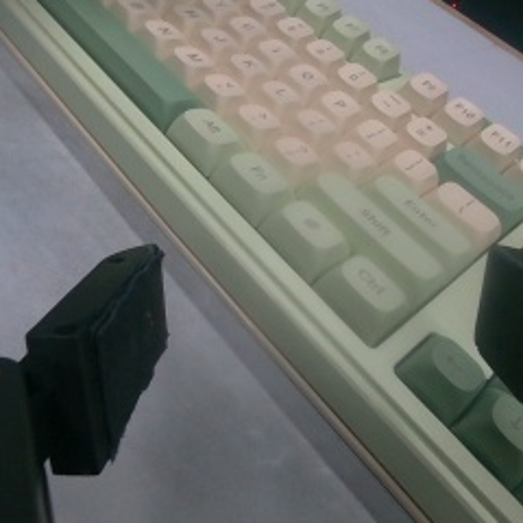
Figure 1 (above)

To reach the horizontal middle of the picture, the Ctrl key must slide left.
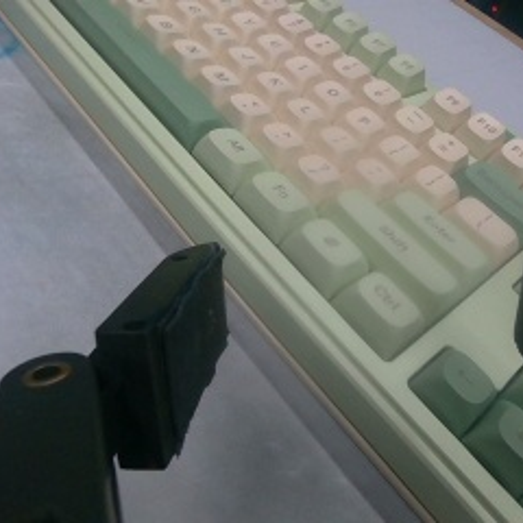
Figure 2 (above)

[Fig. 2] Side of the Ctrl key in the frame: right.
